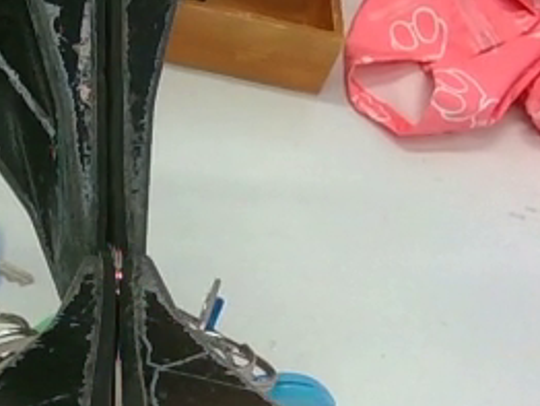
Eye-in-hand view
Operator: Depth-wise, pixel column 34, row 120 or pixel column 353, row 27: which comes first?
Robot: pixel column 34, row 120
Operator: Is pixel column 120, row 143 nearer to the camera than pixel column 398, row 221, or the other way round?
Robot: pixel column 120, row 143
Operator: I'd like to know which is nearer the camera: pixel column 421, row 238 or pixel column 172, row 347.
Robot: pixel column 172, row 347
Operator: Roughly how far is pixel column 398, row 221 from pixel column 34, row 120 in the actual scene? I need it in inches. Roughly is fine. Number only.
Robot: 14
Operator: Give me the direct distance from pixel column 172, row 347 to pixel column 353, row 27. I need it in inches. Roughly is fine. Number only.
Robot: 20
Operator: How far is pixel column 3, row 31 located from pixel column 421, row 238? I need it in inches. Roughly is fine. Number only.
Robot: 14
